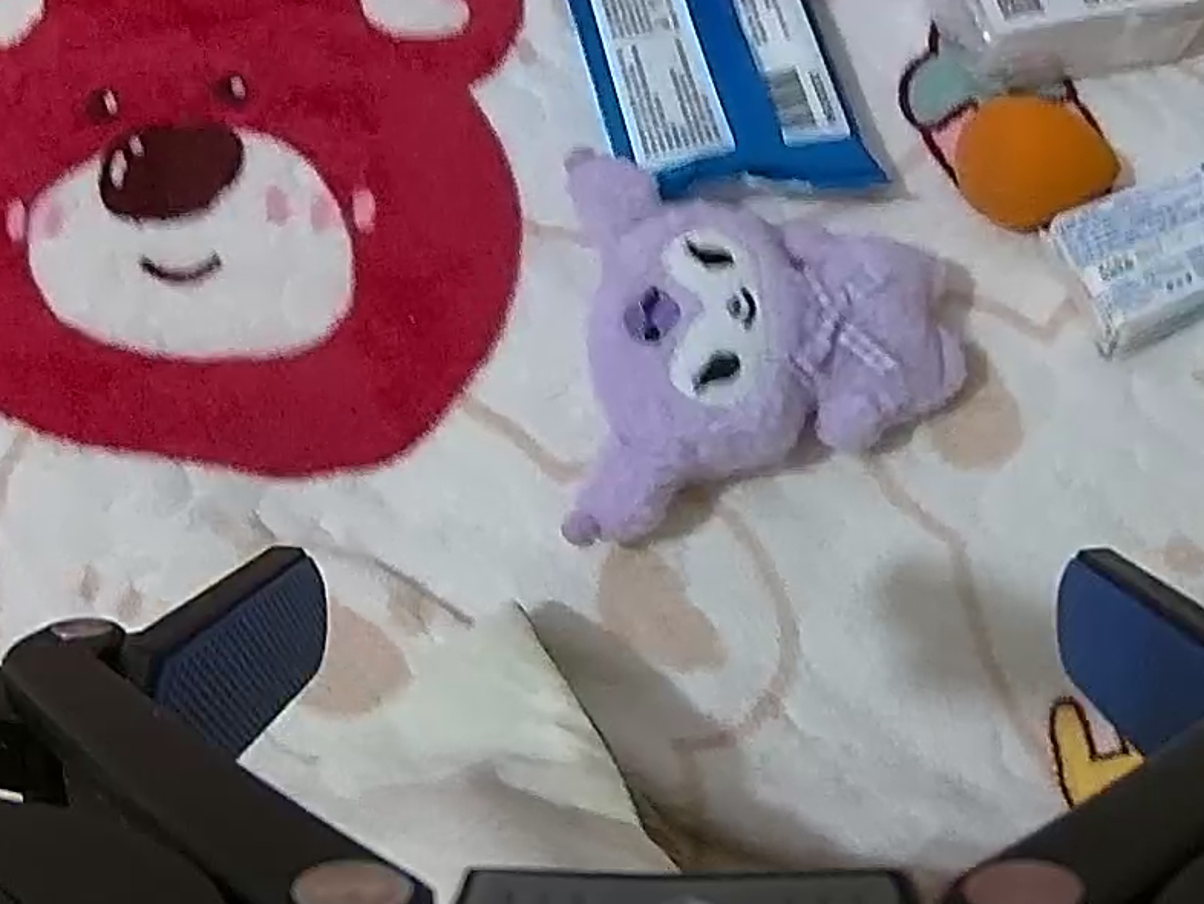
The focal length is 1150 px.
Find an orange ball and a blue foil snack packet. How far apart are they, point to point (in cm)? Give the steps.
Orange ball: pixel (1030, 152), depth ≈ 32.5 cm
Blue foil snack packet: pixel (717, 43), depth ≈ 35.5 cm
Offset in the image plane ≈ 9.8 cm
Depth offset = 35.5 - 32.5 = 3.0 cm
Total distance = sqrt(offset in the image plane^2 + depth offset^2) = sqrt(9.8^2 + 3.0^2) = 10.2 cm
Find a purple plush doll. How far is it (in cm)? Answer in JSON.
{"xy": [748, 314], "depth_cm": 29.4}
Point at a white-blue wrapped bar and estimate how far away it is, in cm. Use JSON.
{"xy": [1175, 252], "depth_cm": 31.7}
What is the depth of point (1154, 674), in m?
0.11
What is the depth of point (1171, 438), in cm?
31.3
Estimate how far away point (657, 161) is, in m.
0.33
